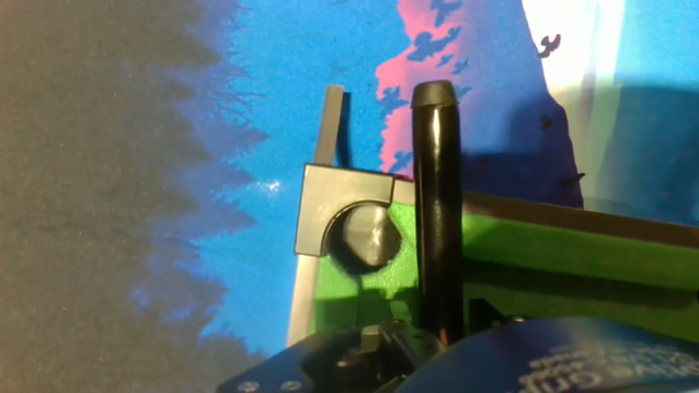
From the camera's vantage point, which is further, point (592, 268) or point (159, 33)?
point (159, 33)

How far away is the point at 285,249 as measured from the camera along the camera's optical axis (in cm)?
28.2

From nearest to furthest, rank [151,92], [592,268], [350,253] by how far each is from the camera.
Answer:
[592,268] < [350,253] < [151,92]

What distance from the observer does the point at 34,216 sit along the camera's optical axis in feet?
0.91

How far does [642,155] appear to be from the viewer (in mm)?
286

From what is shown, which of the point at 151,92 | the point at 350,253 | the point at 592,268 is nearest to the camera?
the point at 592,268

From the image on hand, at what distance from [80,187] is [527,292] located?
24.2cm

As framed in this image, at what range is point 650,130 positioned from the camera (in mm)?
286

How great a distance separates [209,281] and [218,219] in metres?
0.04

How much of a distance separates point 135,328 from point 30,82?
148 millimetres

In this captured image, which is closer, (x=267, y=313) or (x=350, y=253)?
(x=350, y=253)

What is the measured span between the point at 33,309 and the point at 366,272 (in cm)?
19.2

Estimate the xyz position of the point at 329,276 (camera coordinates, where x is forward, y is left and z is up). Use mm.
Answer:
(212, 9, -34)

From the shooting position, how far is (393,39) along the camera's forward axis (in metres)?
0.28

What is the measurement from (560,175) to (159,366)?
0.25 meters

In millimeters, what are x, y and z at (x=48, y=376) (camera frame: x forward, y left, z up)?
(280, 169, -101)

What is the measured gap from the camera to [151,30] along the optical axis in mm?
277

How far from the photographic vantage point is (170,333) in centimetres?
28.1

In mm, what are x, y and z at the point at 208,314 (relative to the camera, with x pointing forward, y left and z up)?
(282, 80, -67)

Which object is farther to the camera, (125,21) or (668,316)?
(125,21)

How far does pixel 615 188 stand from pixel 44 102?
1.067ft

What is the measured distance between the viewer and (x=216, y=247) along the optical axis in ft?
0.92

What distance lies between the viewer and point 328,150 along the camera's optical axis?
23.6cm
